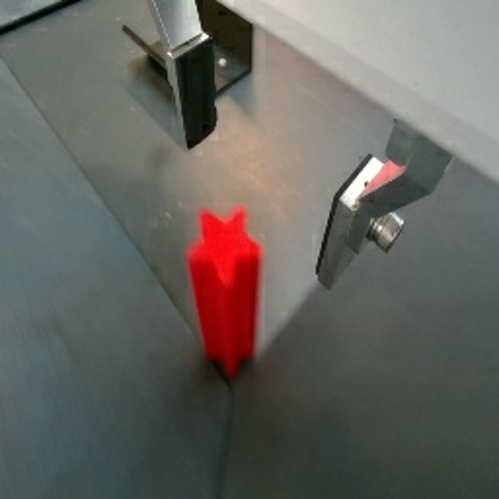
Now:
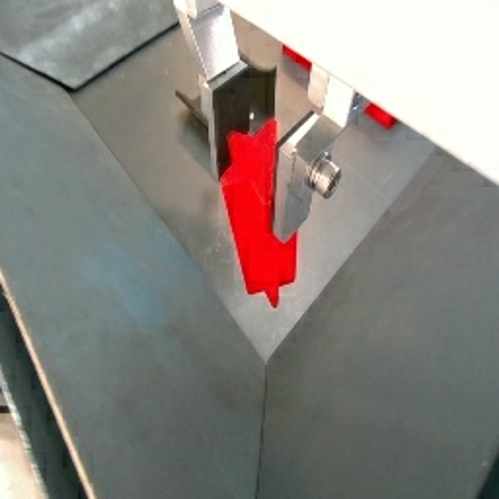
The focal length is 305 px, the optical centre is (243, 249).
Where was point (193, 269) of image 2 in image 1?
[126, 246]
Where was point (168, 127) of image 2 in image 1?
[114, 76]
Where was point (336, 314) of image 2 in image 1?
[345, 306]
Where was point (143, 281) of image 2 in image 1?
[19, 248]
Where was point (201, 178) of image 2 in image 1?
[152, 133]
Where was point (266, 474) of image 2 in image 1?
out of view
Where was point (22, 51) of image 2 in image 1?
out of view
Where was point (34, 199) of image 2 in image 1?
out of view
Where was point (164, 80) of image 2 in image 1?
[115, 27]
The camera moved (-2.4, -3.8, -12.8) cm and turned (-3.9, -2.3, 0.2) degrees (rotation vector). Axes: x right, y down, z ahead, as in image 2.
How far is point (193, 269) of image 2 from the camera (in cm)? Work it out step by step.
In image 1: (126, 246)
Lens distortion: small
Corrected for the turn = (126, 246) rotated by (3.9, 2.3, -0.2) degrees = (139, 226)
Shift in x = 139 - 193 = -54 px
Pixels from centre = 139 - 243 = -104 px
Depth = (focal length * move right - pixels from centre * move ahead) / shift = (305 * (-2.4) - (-104) * (-12.8)) / (-54) = (-732 - 1331.2) / (-54) = -2063.2 / (-54) = 38.2 cm
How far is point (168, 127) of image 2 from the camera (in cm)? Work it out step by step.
In image 1: (114, 76)
Lens distortion: small, but non-square pixels can throw off triangulation
Depth by eye ≈ 50.4 cm
